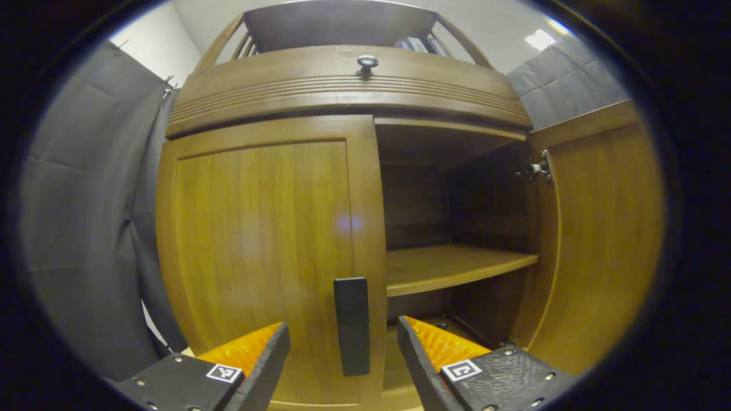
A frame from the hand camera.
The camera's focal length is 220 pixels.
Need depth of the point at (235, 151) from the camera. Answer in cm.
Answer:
It's about 17.4 cm away.
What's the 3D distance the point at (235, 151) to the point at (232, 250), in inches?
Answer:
Looks like 4.2 in.
